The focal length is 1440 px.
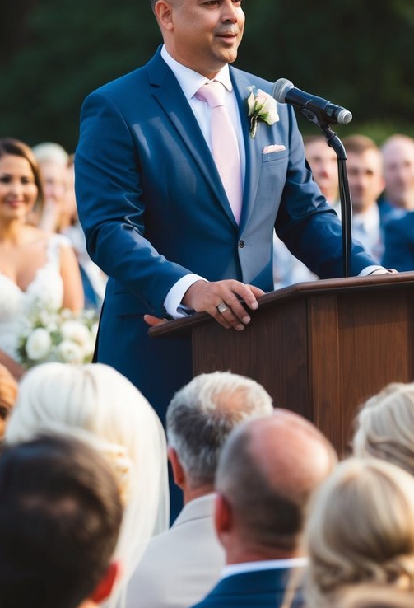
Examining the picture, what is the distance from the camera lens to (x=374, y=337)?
404 cm

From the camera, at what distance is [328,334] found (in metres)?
3.89

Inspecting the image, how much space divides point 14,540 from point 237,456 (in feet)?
2.31

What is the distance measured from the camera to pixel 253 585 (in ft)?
9.05

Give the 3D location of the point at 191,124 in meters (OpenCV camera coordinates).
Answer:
(-0.05, -0.57, 4.62)

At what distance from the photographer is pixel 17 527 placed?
6.95ft

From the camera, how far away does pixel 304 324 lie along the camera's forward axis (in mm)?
3860

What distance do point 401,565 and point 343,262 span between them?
2053 millimetres

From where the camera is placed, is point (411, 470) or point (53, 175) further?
point (53, 175)

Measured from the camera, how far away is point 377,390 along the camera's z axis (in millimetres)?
4088

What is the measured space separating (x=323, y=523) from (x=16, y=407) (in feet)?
3.70

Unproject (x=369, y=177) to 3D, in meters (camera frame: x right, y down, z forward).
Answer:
(1.09, -0.85, 9.70)

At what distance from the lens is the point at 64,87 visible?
23756 millimetres

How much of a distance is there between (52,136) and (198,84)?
1997 cm

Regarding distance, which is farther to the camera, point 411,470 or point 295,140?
point 295,140

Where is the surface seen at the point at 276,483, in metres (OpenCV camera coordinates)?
(0.13, 0.34, 2.71)

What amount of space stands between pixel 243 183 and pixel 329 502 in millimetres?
2466

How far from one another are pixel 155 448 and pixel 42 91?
21588 millimetres

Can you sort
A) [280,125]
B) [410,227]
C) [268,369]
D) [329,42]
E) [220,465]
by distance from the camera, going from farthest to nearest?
[329,42]
[410,227]
[280,125]
[268,369]
[220,465]

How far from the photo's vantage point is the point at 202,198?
4.59 meters

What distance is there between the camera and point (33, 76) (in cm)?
2446

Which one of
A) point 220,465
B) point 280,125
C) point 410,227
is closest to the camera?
point 220,465

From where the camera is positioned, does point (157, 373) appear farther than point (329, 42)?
No
